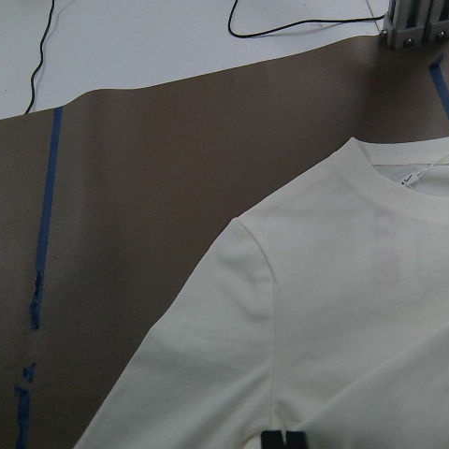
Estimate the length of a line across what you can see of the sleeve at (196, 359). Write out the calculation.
Real span ≈ 11.0 cm
Edge pixels: (150, 330), (268, 406)
Span in the image = sqrt((268 - 150)^2 + (406 - 330)^2) = 140 px
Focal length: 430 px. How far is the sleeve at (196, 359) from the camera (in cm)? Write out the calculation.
Distance from the camera = focal length * real span / span in the image = 430 * 11.0 / 140 = 33.8 cm
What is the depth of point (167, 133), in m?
0.446
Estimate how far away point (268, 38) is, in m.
0.645
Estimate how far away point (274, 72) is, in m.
0.462
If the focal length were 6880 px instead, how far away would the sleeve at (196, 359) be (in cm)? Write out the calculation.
Distance from the camera = focal length * real span / span in the image = 6880 * 11.0 / 140 = 540.6 cm
